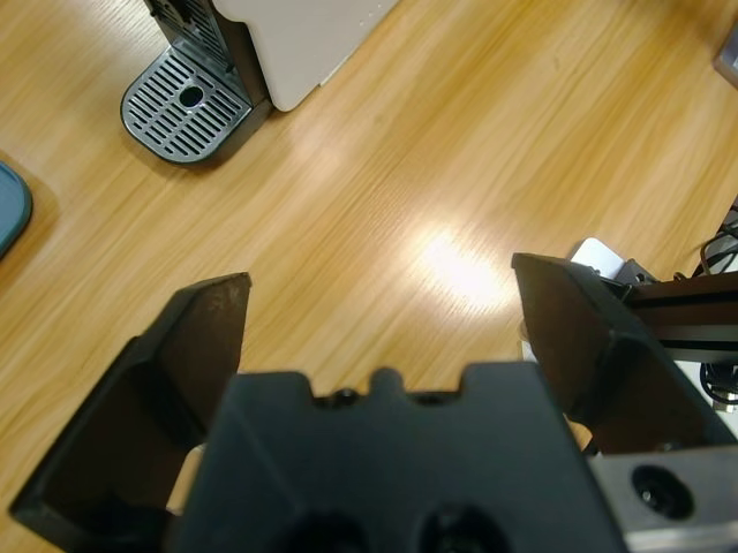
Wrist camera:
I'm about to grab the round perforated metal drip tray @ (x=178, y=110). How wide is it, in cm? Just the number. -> 8.3
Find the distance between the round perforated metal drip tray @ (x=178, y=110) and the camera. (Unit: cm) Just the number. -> 26.6
